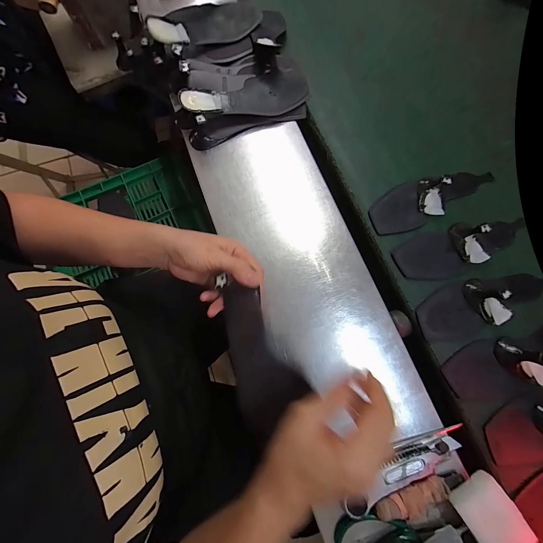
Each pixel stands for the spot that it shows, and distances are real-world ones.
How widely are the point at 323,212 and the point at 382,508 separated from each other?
0.392 metres

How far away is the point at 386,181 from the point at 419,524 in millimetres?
491

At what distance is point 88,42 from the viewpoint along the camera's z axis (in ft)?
2.179

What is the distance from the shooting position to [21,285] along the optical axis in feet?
0.658

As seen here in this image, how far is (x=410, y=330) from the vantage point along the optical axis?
1.339 feet

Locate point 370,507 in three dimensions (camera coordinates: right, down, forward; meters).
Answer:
(0.113, 0.270, 0.306)

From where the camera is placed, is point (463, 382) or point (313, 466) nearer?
point (313, 466)

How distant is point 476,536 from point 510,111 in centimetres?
67.4

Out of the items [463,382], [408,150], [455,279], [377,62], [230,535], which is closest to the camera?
[230,535]

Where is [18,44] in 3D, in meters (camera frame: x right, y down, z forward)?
(-0.612, -0.548, 0.645)

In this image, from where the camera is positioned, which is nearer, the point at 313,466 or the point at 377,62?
the point at 313,466

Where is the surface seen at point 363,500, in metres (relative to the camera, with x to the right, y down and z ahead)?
(0.108, 0.267, 0.311)

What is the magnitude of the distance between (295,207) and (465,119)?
1.305 feet

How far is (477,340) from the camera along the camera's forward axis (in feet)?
1.299

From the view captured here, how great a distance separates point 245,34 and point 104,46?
16.55 inches

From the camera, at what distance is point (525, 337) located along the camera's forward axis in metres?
0.396

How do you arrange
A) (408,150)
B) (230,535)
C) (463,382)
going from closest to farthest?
(230,535) < (463,382) < (408,150)

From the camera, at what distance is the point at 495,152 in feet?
1.601

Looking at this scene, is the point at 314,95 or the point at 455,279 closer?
the point at 455,279

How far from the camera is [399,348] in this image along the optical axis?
378 millimetres

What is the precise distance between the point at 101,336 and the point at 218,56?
1.734ft

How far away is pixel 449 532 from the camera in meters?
0.304

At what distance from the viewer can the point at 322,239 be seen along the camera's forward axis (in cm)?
42.0
